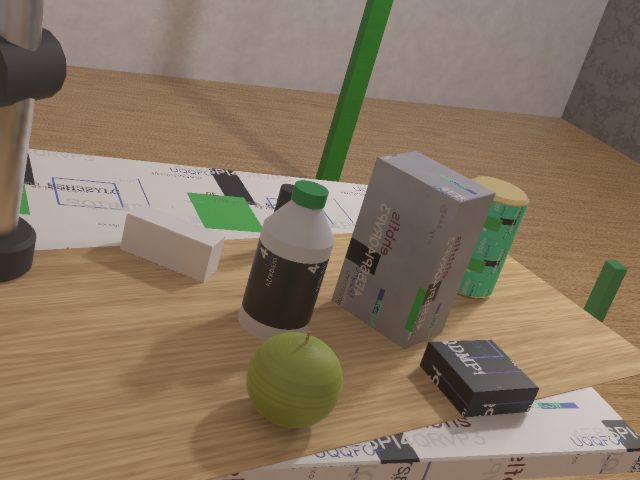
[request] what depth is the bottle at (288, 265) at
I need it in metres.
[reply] 0.748 m
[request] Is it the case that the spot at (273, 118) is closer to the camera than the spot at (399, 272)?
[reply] no
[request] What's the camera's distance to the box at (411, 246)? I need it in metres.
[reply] 0.807 m
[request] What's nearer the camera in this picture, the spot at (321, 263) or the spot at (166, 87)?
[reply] the spot at (321, 263)
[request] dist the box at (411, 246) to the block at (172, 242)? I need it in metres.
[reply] 0.225 m
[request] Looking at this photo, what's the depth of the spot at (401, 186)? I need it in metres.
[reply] 0.803 m
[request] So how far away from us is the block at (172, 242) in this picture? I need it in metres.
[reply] 0.835 m
